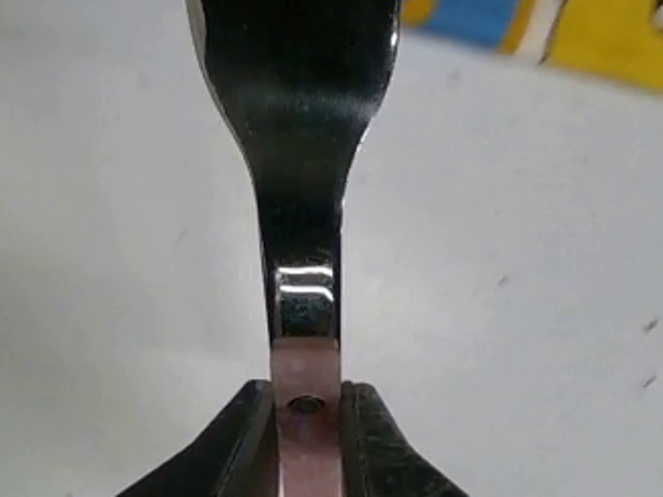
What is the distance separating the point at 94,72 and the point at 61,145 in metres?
0.022

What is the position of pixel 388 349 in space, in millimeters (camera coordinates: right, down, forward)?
(19, 35, 271)

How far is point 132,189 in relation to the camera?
0.738 ft

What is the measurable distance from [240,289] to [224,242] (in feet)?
0.055

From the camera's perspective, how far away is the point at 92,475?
0.258 metres

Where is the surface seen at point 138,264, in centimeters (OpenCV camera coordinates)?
(-5.7, 0.5, 23.4)

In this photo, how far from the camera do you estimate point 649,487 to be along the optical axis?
13.29 inches

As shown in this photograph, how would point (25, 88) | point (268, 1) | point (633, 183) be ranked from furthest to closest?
point (633, 183), point (25, 88), point (268, 1)

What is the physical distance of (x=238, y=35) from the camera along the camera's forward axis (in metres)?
0.097

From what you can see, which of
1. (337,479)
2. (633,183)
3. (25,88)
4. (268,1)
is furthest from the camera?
(633,183)

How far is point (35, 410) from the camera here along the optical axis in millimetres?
243

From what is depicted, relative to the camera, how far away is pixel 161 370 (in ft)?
0.821

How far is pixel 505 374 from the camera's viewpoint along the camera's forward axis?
0.949 ft

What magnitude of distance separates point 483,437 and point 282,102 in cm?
22.6

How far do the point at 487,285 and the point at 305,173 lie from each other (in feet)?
0.574

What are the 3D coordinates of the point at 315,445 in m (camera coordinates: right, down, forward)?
(-0.003, 0.034, 0.137)

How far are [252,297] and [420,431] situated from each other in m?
0.088

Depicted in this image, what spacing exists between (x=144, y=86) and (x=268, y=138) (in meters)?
0.122

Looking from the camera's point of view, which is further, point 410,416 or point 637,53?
point 410,416

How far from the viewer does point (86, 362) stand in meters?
0.242

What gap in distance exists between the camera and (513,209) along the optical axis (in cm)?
26.2

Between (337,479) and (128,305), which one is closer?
(337,479)

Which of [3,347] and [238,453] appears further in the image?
[3,347]
